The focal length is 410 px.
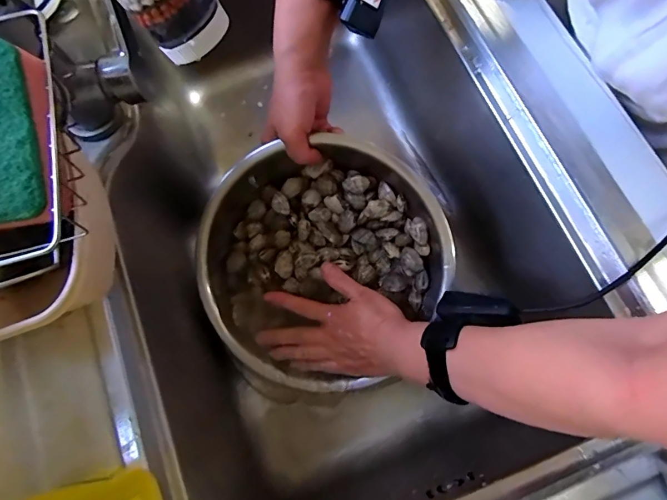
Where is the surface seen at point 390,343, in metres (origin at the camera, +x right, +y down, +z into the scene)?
(0.056, 0.092, 0.410)

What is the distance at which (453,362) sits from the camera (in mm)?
328

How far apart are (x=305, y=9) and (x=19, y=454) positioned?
1.398 feet

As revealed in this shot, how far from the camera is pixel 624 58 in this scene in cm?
23.7

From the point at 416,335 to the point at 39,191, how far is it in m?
0.32

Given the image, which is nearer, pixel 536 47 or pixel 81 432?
pixel 81 432

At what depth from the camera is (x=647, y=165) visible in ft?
1.24

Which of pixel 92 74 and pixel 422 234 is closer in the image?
pixel 92 74

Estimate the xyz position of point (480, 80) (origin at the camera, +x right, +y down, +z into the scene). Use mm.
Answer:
(146, -168, 411)

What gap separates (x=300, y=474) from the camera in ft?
1.56

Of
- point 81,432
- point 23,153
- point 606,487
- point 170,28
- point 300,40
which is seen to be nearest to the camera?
point 170,28

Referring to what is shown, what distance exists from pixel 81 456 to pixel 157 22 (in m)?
0.32

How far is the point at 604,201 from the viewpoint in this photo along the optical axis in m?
0.39

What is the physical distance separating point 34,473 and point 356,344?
28.5cm

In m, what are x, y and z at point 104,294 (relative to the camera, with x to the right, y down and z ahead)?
(-0.194, 0.037, 0.352)

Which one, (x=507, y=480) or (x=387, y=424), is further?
(x=387, y=424)

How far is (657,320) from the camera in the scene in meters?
0.23

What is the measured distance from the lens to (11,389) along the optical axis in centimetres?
32.7

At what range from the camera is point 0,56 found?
24.9cm

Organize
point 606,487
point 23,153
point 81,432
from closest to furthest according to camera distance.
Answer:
point 23,153, point 606,487, point 81,432

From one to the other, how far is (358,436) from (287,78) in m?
0.40

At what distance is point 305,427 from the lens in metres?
0.51
